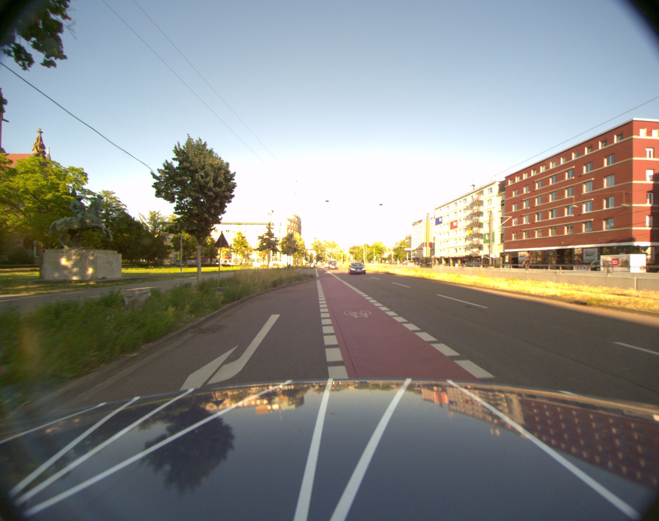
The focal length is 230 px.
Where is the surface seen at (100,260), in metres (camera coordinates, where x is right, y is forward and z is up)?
(-13.18, 13.26, 0.16)

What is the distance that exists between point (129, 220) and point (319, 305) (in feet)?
190

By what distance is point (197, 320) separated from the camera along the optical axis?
6185mm

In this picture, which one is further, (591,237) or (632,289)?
(591,237)

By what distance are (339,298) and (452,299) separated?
15.5 feet

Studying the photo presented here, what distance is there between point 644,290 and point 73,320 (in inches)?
722

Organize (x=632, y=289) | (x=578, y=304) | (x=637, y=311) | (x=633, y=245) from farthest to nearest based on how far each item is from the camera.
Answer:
(x=633, y=245)
(x=632, y=289)
(x=578, y=304)
(x=637, y=311)

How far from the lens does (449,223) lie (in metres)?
75.5

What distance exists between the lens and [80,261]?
510 inches

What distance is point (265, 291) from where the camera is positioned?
1206cm

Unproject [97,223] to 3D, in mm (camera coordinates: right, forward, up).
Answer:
(-13820, 13698, 2320)

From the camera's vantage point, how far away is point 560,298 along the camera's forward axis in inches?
325

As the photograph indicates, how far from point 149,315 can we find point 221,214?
6.35 m

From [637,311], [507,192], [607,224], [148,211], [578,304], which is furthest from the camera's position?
[148,211]

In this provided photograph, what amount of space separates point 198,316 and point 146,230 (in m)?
57.5

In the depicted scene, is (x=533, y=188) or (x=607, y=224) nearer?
(x=607, y=224)

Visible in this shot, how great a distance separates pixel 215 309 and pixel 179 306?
1183 millimetres

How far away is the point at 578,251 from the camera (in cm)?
3727

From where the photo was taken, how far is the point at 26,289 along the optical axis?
34.0ft

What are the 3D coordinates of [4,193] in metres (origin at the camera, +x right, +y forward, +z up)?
(-42.75, 30.36, 9.14)

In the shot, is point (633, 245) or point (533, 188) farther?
point (533, 188)

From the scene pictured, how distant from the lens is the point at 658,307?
286 inches

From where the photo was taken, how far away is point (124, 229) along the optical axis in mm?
45764
